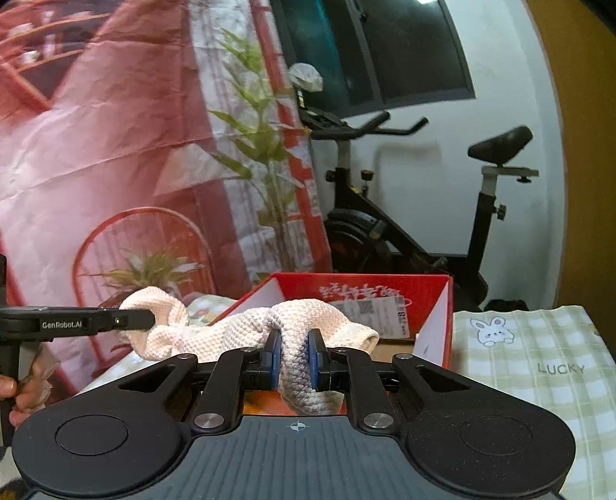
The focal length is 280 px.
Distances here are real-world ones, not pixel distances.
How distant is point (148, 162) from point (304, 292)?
54.4 cm

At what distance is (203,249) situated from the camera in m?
0.822

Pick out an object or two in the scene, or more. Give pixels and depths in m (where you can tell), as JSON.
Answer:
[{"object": "bench", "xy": [539, 385]}, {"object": "red-and-white printed backdrop", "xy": [96, 135], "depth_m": 0.540}]

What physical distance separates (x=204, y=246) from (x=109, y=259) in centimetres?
29.0

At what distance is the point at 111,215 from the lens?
608 millimetres

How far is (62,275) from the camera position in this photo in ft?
1.731

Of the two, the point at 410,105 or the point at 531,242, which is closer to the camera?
the point at 531,242

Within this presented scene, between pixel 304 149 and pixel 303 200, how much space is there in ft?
0.661

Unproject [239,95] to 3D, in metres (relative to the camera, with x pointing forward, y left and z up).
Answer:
(0.818, 0.185, 0.576)

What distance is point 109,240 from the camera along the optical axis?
0.612 metres

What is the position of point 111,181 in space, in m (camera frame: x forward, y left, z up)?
(0.593, 0.463, 0.220)

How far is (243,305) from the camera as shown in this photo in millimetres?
450

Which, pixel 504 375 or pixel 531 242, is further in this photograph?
pixel 531 242

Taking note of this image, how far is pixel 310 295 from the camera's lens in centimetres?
50.1

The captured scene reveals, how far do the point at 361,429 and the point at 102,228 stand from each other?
2.446 feet

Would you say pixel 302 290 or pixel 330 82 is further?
pixel 330 82

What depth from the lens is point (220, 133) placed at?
79.9 cm

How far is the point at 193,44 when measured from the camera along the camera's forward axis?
0.662 meters
